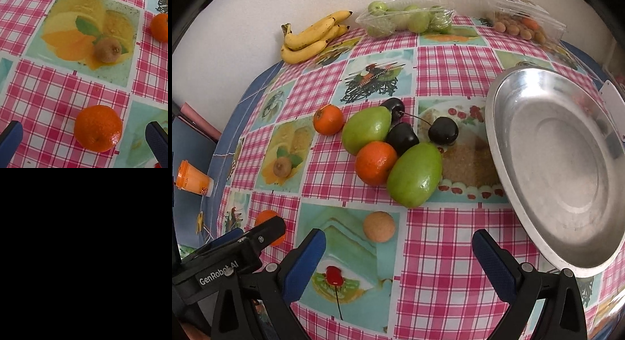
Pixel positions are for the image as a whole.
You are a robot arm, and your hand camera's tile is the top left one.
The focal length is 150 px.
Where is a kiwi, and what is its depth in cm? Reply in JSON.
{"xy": [108, 49], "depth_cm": 13.5}
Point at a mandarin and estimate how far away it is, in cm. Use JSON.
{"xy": [164, 28], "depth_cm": 14.4}
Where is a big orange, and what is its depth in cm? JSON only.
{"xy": [98, 131], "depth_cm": 10.4}
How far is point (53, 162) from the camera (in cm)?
12.3
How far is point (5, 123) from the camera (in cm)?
12.9
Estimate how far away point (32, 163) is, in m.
0.120
